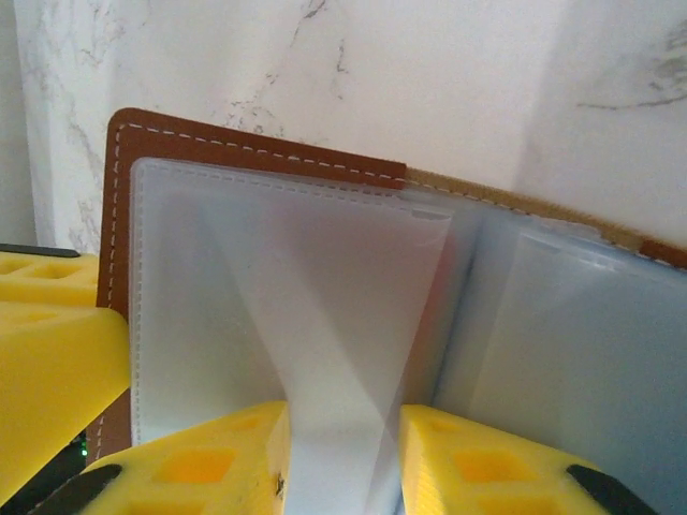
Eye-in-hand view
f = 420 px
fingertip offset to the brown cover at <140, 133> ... left by 3.9 centimeters, up by 6.1 centimeters, forward by 1.1 centimeters
